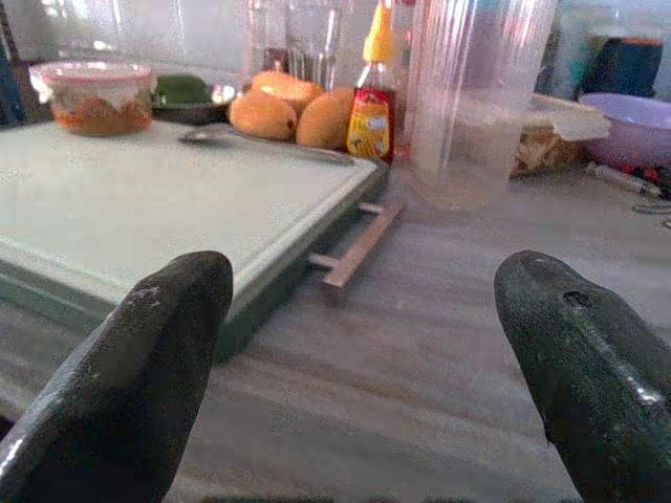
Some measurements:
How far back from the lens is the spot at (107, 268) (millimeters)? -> 227 millimeters
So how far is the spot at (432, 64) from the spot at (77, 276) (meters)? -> 0.288 meters
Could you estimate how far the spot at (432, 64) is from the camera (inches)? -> 13.1 inches
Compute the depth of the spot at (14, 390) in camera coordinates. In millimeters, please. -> 183 millimeters
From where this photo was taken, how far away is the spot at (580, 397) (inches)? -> 2.6 inches
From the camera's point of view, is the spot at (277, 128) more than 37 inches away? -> no
